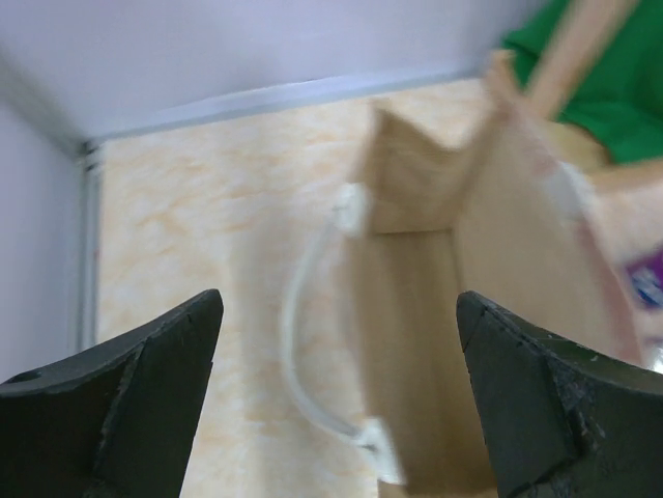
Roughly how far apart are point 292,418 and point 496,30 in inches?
24.46

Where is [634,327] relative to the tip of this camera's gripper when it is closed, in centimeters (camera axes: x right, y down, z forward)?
(19.0, 3.1, 10.7)

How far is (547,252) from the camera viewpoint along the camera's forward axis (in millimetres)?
325

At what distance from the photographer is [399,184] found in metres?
0.378

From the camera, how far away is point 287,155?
0.602 metres

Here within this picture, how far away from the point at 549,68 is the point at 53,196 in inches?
27.59

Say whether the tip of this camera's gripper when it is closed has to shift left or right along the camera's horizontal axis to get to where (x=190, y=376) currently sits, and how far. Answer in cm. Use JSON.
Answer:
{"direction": "left", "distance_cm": 4.4}

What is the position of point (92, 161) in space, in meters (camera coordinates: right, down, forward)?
(-0.390, -0.141, 0.640)

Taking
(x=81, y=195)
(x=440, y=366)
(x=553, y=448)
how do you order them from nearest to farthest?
1. (x=553, y=448)
2. (x=440, y=366)
3. (x=81, y=195)

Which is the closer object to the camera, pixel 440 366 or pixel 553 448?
pixel 553 448

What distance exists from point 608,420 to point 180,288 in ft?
1.758

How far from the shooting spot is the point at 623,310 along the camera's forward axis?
26.2cm

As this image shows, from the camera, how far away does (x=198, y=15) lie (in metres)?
0.507

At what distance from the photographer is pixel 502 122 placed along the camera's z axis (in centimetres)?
32.3

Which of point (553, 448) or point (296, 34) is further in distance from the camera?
point (296, 34)

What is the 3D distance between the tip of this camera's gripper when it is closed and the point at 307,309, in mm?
378

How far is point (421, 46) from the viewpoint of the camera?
2.007 ft

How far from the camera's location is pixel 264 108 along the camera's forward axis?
635mm

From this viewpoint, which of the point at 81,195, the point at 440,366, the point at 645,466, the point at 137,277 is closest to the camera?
the point at 645,466

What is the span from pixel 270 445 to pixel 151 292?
0.251 m

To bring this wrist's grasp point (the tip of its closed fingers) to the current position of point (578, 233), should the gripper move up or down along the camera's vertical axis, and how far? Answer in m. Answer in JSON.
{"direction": "up", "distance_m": 0.030}

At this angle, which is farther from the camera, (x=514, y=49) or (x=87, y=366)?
(x=514, y=49)

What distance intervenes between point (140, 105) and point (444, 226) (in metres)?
0.494

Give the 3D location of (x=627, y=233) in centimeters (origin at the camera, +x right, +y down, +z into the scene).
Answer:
(38.9, -2.1, 53.6)

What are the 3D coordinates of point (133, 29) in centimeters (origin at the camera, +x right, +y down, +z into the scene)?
(-26.0, -28.0, 51.0)

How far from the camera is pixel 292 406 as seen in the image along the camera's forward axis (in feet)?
1.578

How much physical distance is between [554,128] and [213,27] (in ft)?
1.638
